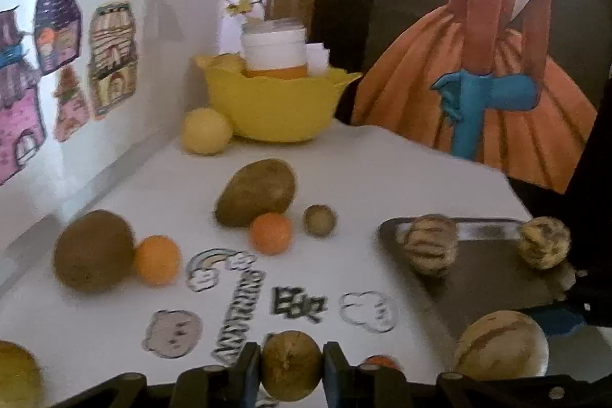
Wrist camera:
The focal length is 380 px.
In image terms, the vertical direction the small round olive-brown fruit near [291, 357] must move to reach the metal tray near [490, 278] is up.
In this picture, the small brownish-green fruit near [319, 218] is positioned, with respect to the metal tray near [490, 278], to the left.
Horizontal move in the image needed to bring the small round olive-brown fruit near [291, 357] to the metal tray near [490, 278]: right.
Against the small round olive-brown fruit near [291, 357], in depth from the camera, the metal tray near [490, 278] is farther.
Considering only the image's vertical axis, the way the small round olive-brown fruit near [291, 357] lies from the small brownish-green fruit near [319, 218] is down.
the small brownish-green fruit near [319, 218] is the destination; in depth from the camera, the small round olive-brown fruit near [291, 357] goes farther
